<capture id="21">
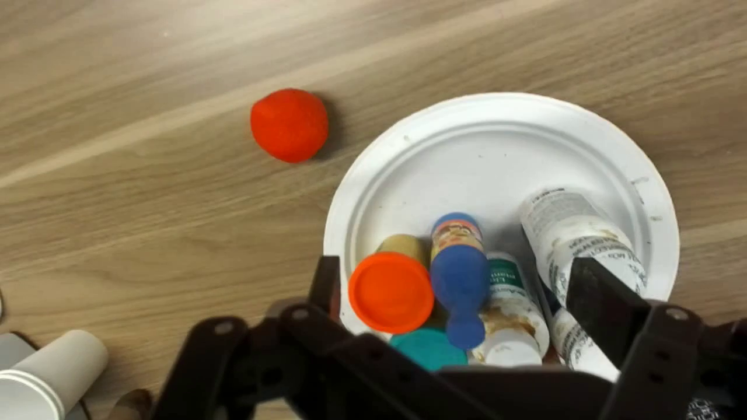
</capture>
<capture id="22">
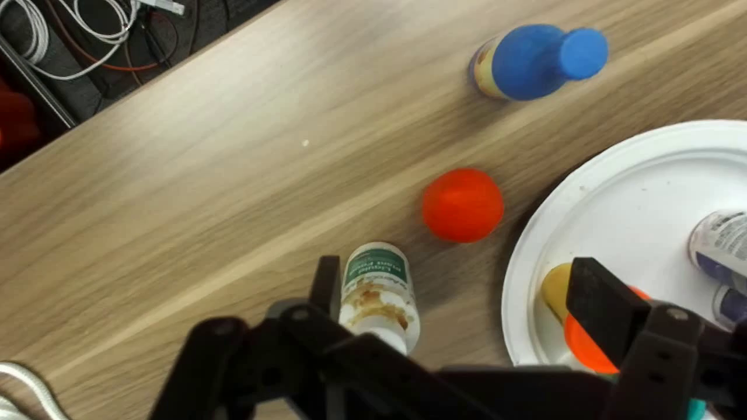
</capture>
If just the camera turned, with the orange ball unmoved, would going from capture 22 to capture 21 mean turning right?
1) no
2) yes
2
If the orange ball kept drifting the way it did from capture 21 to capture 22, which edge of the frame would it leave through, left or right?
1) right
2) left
1
